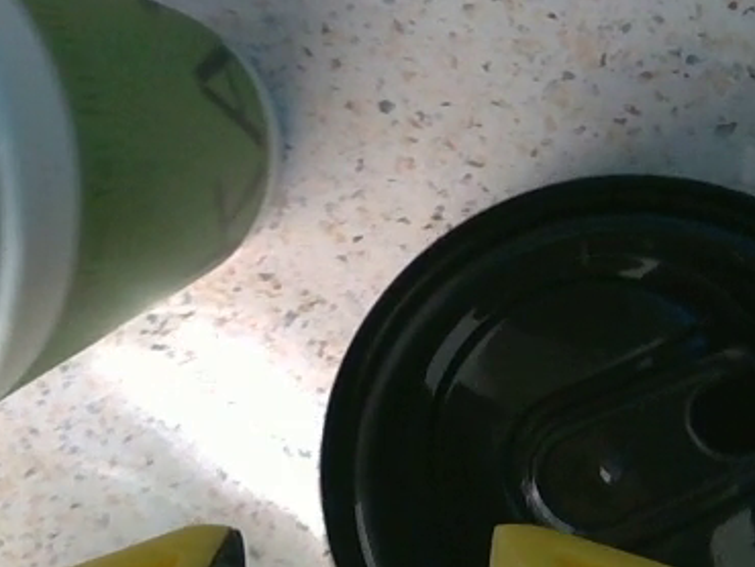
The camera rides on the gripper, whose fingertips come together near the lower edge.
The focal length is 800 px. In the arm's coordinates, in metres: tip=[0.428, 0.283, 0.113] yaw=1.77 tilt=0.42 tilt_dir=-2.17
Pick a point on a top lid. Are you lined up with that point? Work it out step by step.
Top lid: at (656, 441)
Spot straight below the gripper: (416, 469)
Offset right in the picture: about 0.035 m
Offset up in the picture: about 0.004 m
Picture right, in the arm's axes = (cos(yaw), sin(yaw)) = (cos(1.77), sin(1.77)) = (-0.198, 0.980)
Picture up, in the arm's axes = (-sin(yaw), cos(yaw)) = (-0.980, -0.198)
Move = offset right * picture right + offset up * picture up = 0.035 * (-0.198, 0.980) + 0.004 * (-0.980, -0.198) = (-0.011, 0.034) m
Target = tip + move = (0.428, 0.283) + (-0.011, 0.034) = (0.417, 0.317) m
Length of the move = sqrt((-0.011)^2 + 0.034^2) = 0.036 m
Lined up (within 0.02 m)? 0.036 >= 0.02, so no
